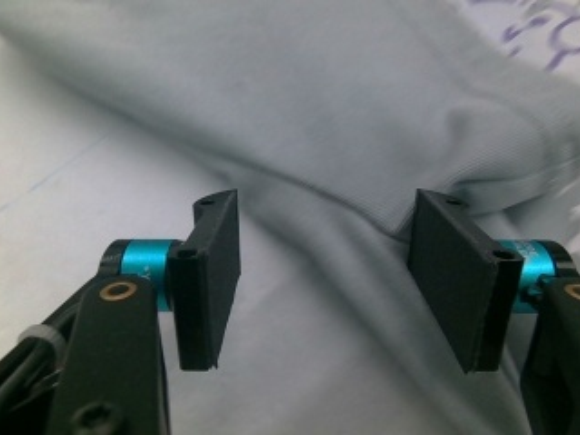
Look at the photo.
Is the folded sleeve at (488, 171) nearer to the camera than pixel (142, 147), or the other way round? The folded sleeve at (488, 171).
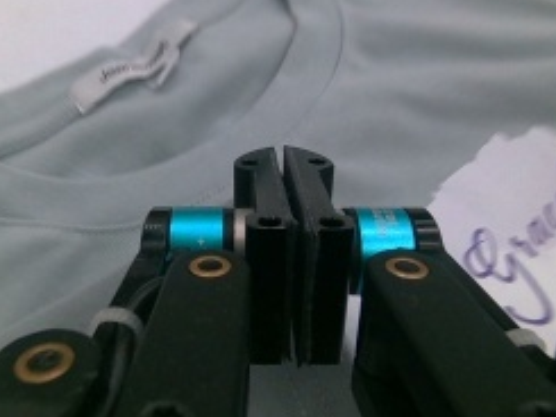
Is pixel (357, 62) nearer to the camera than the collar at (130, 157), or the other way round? The collar at (130, 157).
